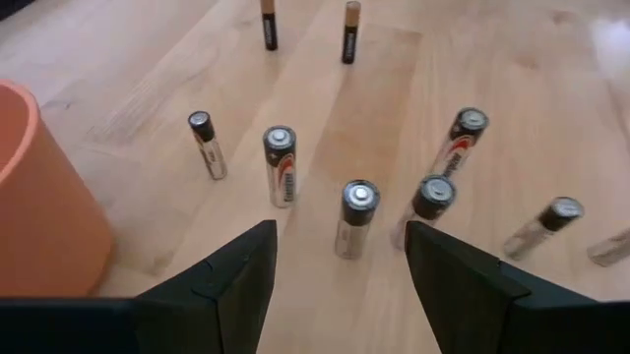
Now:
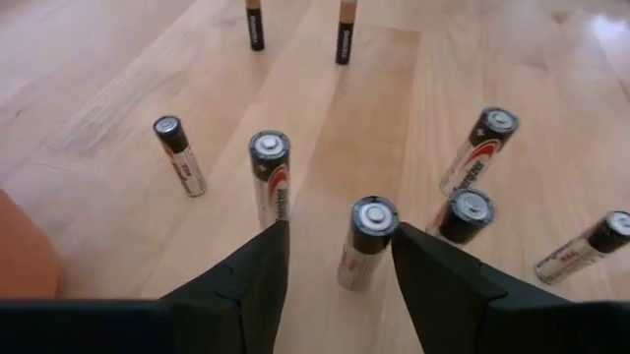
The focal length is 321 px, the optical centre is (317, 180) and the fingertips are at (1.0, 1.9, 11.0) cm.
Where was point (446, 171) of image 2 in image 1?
[434, 161]
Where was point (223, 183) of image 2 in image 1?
[241, 168]
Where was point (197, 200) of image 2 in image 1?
[219, 181]
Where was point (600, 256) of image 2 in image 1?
[551, 234]
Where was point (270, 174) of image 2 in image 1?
[279, 161]
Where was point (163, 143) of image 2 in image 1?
[195, 133]
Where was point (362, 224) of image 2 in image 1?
[350, 201]
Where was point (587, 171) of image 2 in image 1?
[561, 164]
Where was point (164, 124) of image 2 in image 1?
[197, 118]
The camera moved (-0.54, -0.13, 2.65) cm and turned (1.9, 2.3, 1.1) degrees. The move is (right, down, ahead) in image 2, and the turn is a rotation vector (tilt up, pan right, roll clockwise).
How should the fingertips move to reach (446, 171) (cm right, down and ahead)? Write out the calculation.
Same point in image 1: (434, 161)
Lens distortion: small
With the camera's turn undone = (434, 161) rotated by (-1.9, -2.3, -1.1) degrees = (419, 170)
Disparity in x = 419 - 446 = -27 px
Pixels from centre = 419 - 317 = 102 px
Depth = (focal length * move right - pixels from centre * move ahead) / disparity = (321 * (-0.54) - 102 * 2.65) / (-27) = (-173.34 - 270.3) / (-27) = -443.64 / (-27) = 16.4 cm
Right of the camera = (x - centre x) * depth / focal length = (446 - 317) * 16.4 / 321 = 6.6 cm
Down from the camera = (y - centre y) * depth / focal length = (171 - 180) * 16.4 / 321 = -0.5 cm
Offset = (right, down, depth) - fingertips = (6.6, -0.5, 16.4) - (1.0, 1.9, 11.0) = (5.6, -2.4, 5.4) cm
If I closed now, would that point be between the fingertips? no
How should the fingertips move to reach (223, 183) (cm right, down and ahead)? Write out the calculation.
Same point in image 1: (241, 168)
Lens distortion: small
With the camera's turn undone = (241, 168) rotated by (-1.9, -2.3, -1.1) degrees = (227, 180)
Disparity in x = 227 - 223 = 4 px, too small to triangulate
Depth by eye ≈ 15.7 cm
Right of the camera = (x - centre x) * depth / focal length = (223 - 317) * 15.7 / 321 = -4.6 cm
Down from the camera = (y - centre y) * depth / focal length = (183 - 180) * 15.7 / 321 = 0.1 cm
Offset = (right, down, depth) - fingertips = (-4.6, 0.1, 15.7) - (1.0, 1.9, 11.0) = (-5.6, -1.8, 4.7) cm
If I closed now, would that point be between the fingertips? no
